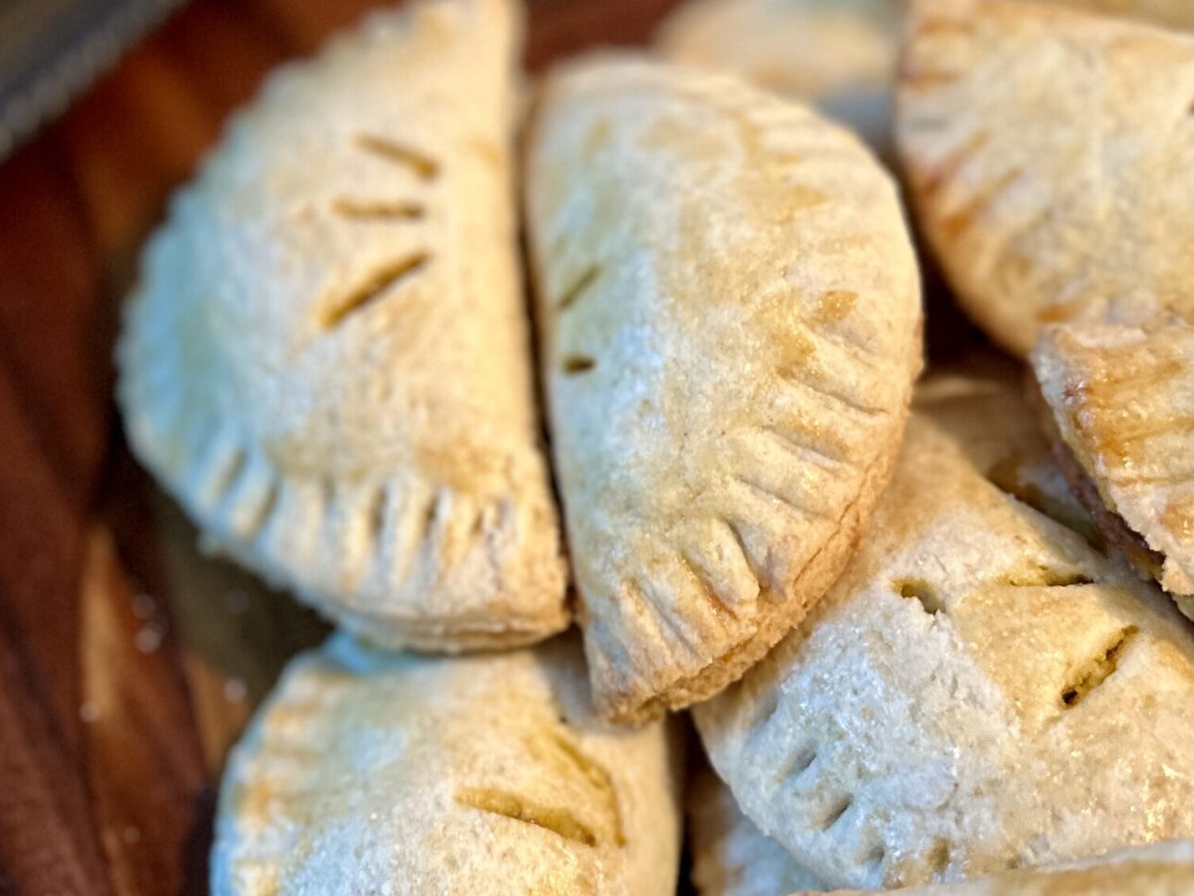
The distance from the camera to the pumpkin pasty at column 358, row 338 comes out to 45.1 cm.
